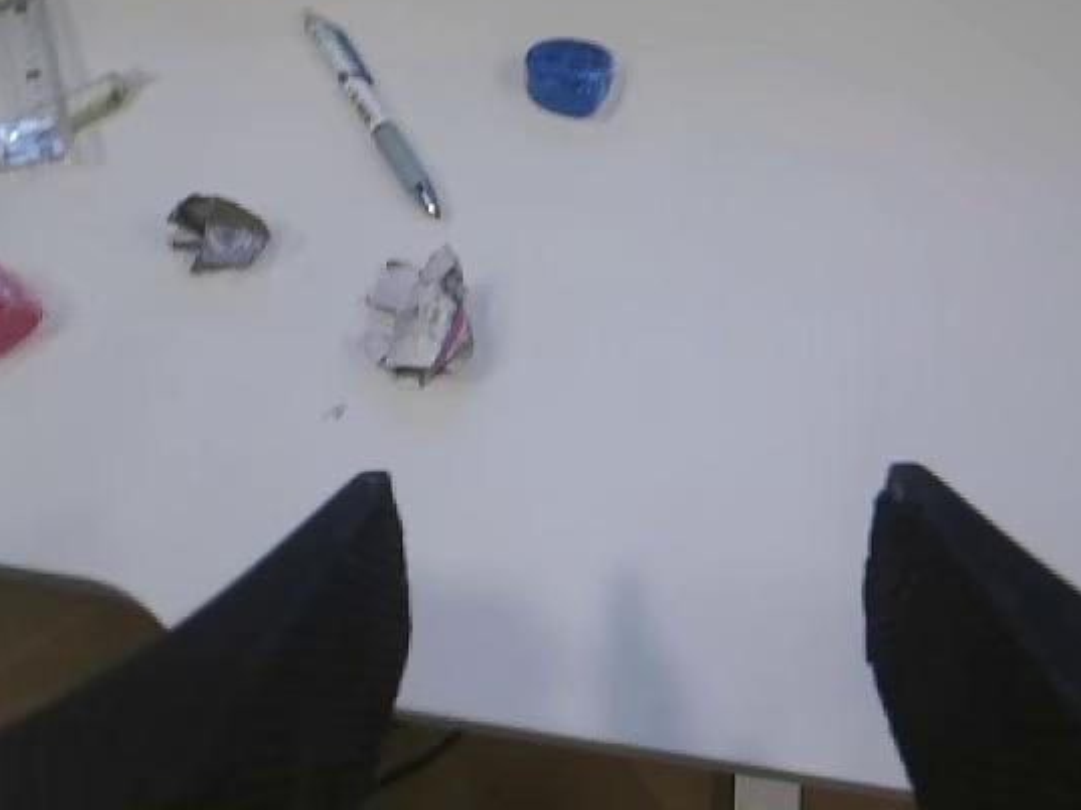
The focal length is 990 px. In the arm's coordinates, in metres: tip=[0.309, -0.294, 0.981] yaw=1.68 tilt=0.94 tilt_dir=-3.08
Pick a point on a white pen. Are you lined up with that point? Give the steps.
White pen: at (327, 35)
Going straight down, the gripper lands at: (578, 707)
Offset right in the image ≈ -0.120 m
Offset up in the image ≈ 0.299 m
Image right, in the arm's axes = (cos(yaw), sin(yaw)) = (cos(1.68), sin(1.68)) = (-0.109, 0.994)
Image up, in the arm's axes = (-sin(yaw), cos(yaw)) = (-0.994, -0.109)
Move = offset right × image right + offset up × image up = -0.120 × (-0.109, 0.994) + 0.299 × (-0.994, -0.109) = (-0.284, -0.152) m
New position = tip + move = (0.309, -0.294) + (-0.284, -0.152) = (0.025, -0.446) m
Length of the move = √((-0.284)² + (-0.152)²) = 0.322 m
Lined up (within 0.02 m)? 0.322 ≥ 0.02, so no
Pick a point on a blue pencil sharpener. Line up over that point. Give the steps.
Blue pencil sharpener: at (568, 73)
Going straight down, the gripper lands at: (578, 707)
Offset right in the image ≈ -0.006 m
Offset up in the image ≈ 0.273 m
Image right, in the arm's axes = (cos(yaw), sin(yaw)) = (cos(1.68), sin(1.68)) = (-0.109, 0.994)
Image up, in the arm's axes = (-sin(yaw), cos(yaw)) = (-0.994, -0.109)
Move = offset right × image right + offset up × image up = -0.006 × (-0.109, 0.994) + 0.273 × (-0.994, -0.109) = (-0.271, -0.036) m
New position = tip + move = (0.309, -0.294) + (-0.271, -0.036) = (0.038, -0.330) m
Length of the move = √((-0.271)² + (-0.036)²) = 0.273 m
Already lined up (within 0.02 m)? 0.273 ≥ 0.02, so no
